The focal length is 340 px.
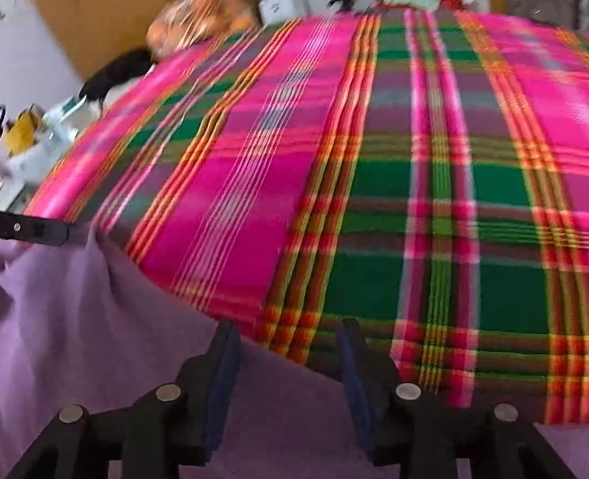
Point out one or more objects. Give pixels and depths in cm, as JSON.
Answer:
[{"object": "plaid blanket", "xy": [455, 186], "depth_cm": 18.2}, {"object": "orange bag", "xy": [199, 17], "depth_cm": 68.2}, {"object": "flat lilac garment", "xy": [86, 338], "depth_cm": 16.6}]

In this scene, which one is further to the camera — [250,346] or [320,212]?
[320,212]

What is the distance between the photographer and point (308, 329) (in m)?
0.155

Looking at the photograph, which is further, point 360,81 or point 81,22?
point 81,22

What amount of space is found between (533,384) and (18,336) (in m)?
0.323

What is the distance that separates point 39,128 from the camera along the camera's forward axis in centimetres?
73.7

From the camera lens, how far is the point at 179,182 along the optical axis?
26.2cm

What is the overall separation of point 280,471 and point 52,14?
174.0 centimetres

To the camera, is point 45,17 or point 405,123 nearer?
point 405,123

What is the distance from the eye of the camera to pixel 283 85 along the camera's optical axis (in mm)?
315

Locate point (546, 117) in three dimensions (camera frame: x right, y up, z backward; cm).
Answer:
(20.0, 9.6, -19.5)

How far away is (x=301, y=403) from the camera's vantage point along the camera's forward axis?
123mm

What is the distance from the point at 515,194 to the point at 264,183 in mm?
165

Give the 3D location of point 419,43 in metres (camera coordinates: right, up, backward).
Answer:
(0.142, 0.220, -0.310)

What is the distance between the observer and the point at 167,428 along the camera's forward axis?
6.4 cm

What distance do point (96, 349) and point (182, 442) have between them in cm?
13.4

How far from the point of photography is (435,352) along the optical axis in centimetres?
13.1

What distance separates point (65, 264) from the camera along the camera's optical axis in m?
0.210
